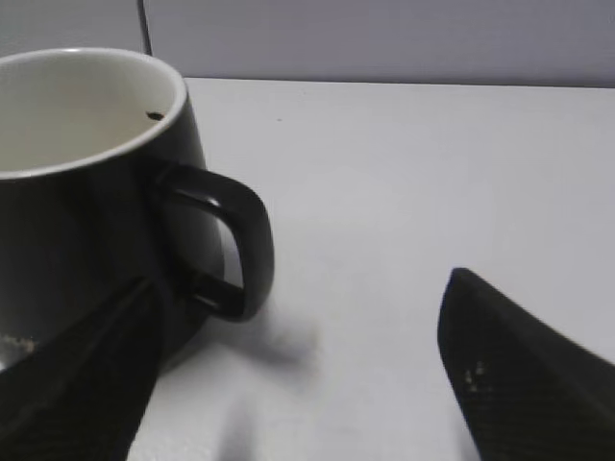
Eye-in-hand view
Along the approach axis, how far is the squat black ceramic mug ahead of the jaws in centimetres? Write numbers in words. One centimetre.
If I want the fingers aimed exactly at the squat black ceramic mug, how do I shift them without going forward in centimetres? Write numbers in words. Five centimetres to the left, three centimetres up.
